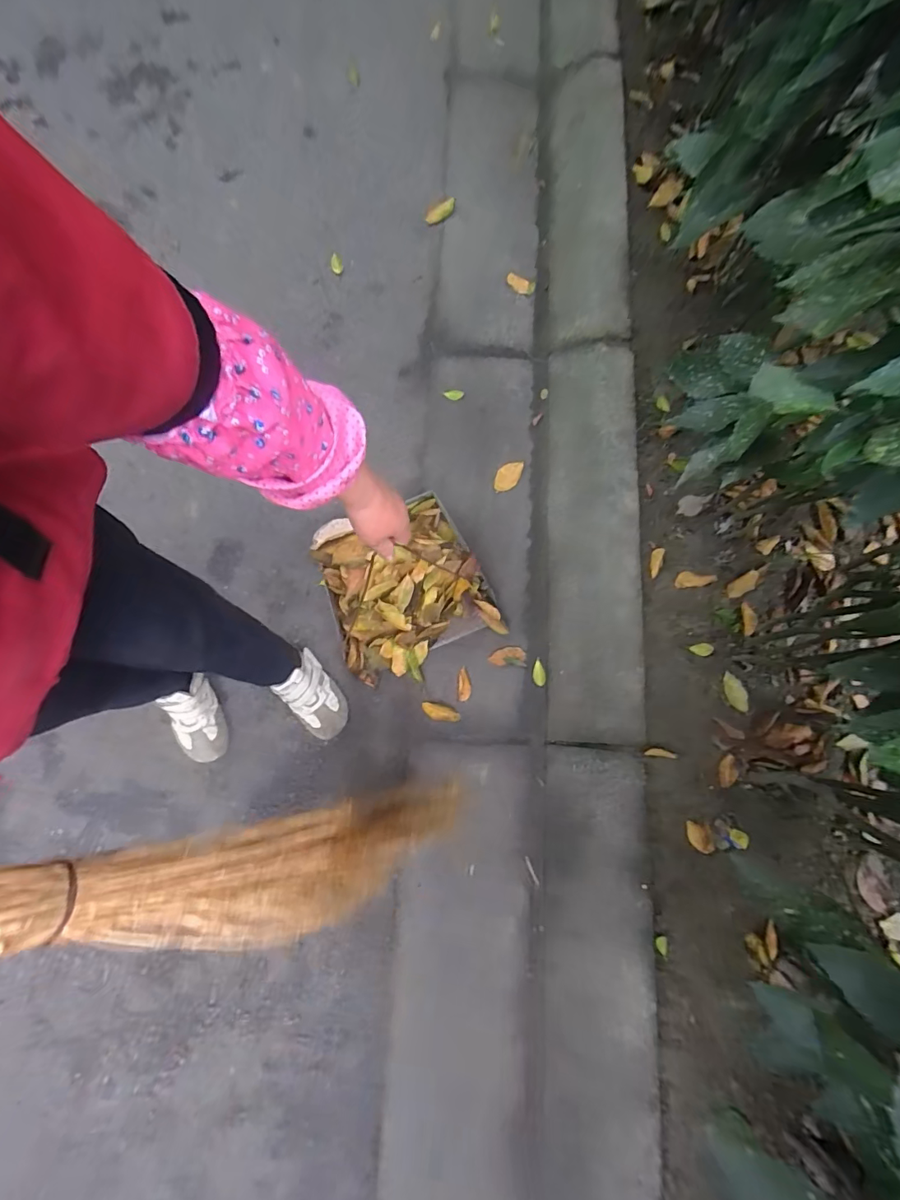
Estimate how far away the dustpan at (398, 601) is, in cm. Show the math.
Opposite edges: (323, 525), (374, 686)
Actual size ~ 37.3 cm
Size in pixels = sqrt((374 - 323)**2 + (686 - 525)**2) = 169 px
Focal length ~ 470 px
Depth = focal length * actual size / size in pixels = 470 * 37.3 / 169 = 103.7 cm
